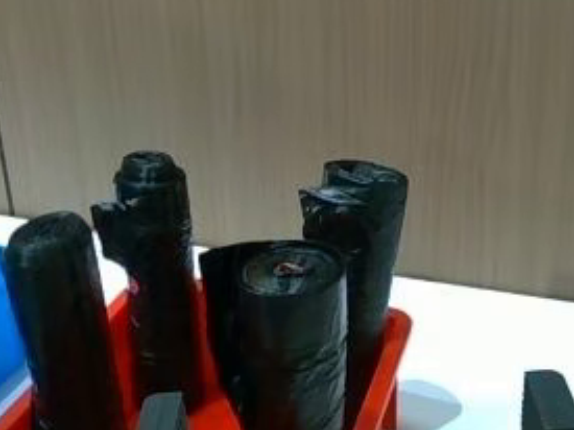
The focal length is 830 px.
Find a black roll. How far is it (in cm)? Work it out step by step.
Pixel: (51, 268)
Edge pixels: (28, 359), (108, 347)
Span in pixels = sqrt((108 - 28)^2 + (359 - 347)^2) = 81 px
Actual span: about 3.6 cm
Distance from the camera = focal length * actual span / span in pixels = 830 * 3.6 / 81 = 36.9 cm
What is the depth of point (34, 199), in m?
0.750
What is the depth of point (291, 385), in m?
0.339
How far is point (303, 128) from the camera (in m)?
0.641
